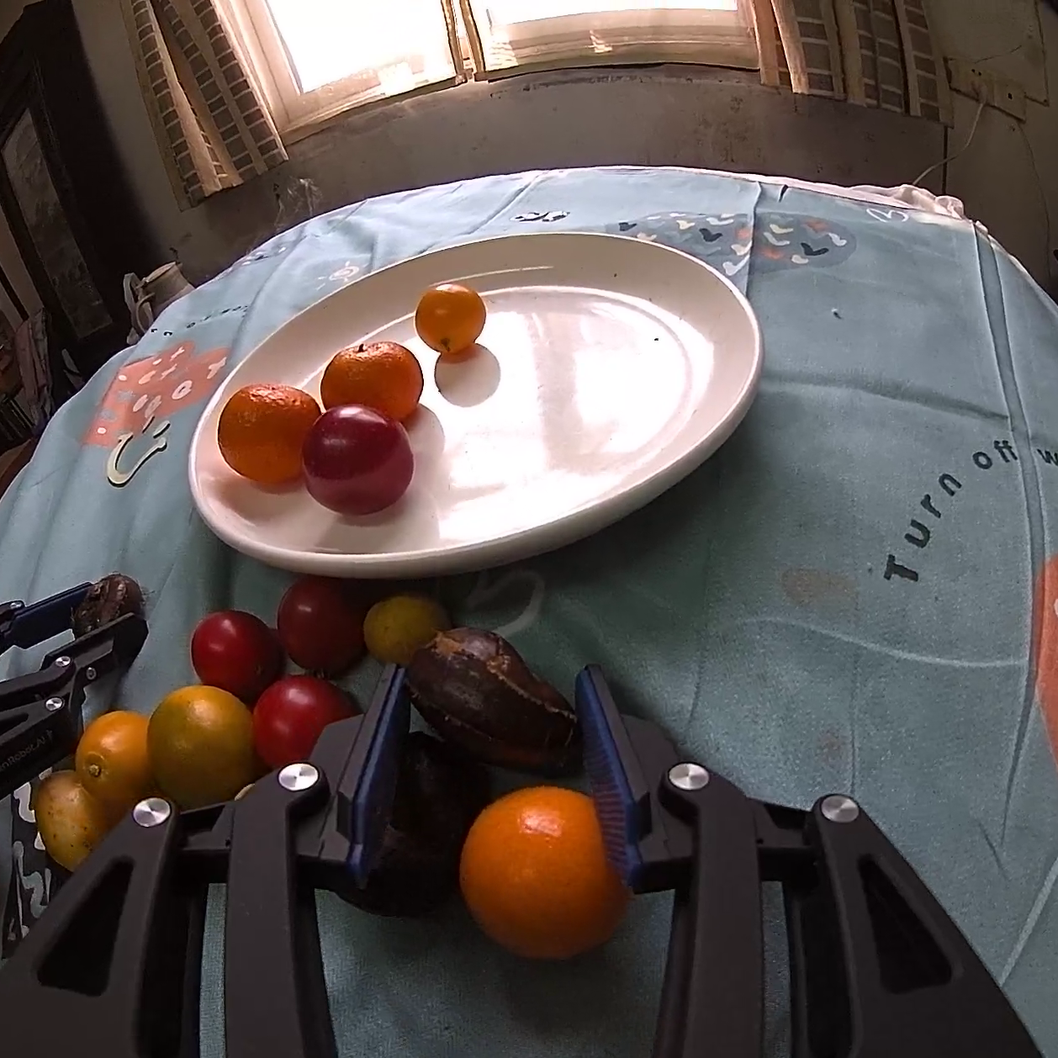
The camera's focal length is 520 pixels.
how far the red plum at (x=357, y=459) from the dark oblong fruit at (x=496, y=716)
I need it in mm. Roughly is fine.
99 mm
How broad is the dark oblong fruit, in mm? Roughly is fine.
24 mm
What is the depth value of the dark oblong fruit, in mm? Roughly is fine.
108 mm
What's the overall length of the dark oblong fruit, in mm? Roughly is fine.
43 mm
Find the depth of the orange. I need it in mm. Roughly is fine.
84 mm
